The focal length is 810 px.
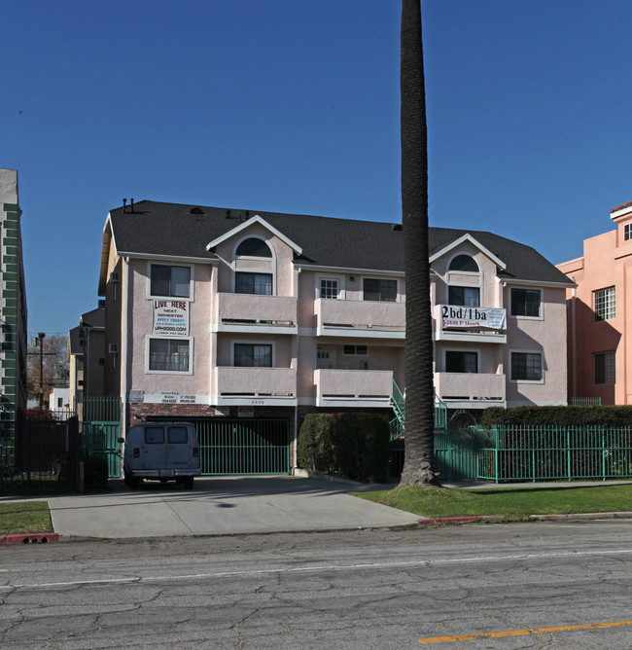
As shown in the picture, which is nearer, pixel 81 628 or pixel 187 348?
pixel 81 628

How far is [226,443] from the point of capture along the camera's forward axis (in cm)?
3259

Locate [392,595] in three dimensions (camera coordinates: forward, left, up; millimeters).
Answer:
(8922, -839, -2967)

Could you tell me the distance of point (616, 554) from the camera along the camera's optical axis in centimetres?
1197

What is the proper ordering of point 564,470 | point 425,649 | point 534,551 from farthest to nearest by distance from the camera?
point 564,470, point 534,551, point 425,649

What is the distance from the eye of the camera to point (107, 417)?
105 feet

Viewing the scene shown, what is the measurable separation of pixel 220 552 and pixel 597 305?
30858 mm

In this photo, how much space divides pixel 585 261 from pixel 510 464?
55.7ft

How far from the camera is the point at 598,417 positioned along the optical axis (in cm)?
2806

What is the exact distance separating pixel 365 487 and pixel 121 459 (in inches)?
433

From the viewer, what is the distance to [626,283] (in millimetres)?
36719

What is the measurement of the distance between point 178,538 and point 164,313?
18.0 meters

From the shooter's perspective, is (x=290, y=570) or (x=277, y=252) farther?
(x=277, y=252)

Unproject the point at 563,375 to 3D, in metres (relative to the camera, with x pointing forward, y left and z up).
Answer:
(37.56, -11.46, -2.32)

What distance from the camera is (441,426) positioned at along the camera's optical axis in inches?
1168

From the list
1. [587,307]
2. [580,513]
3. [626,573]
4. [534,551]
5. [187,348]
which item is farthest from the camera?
[587,307]

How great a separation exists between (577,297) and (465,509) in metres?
25.2

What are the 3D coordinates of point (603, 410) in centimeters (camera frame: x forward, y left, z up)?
(2808, -994, -294)

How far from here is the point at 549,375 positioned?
3731 centimetres

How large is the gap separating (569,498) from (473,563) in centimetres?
1013

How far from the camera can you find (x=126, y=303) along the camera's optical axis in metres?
31.3

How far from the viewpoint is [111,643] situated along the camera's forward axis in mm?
6922
